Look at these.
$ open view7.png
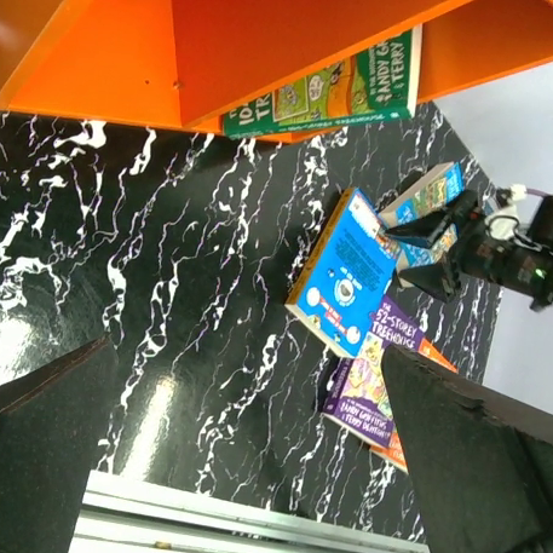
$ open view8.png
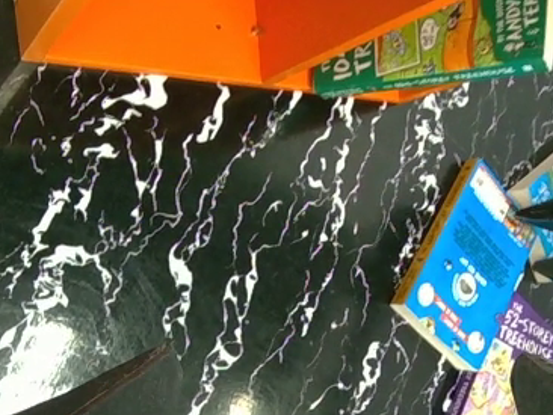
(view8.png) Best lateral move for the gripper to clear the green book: left.
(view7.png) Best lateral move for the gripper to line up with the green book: right.
